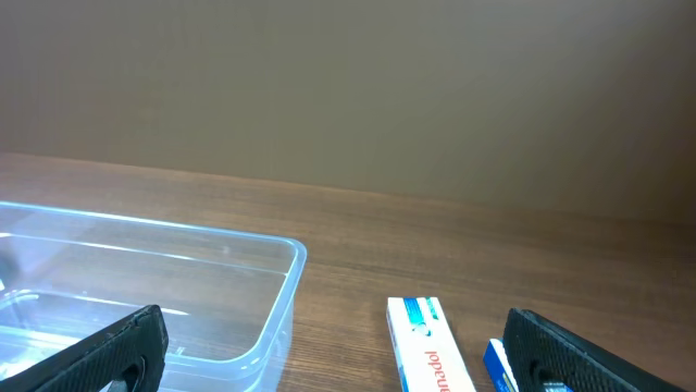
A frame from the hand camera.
Would the gripper still be short of the container at 92,265 after advancing 0.1 m in the direction it points?

Yep

left/right distance from the fingertips to the container at 92,265
Roughly is fine.

Left by 0.24 m

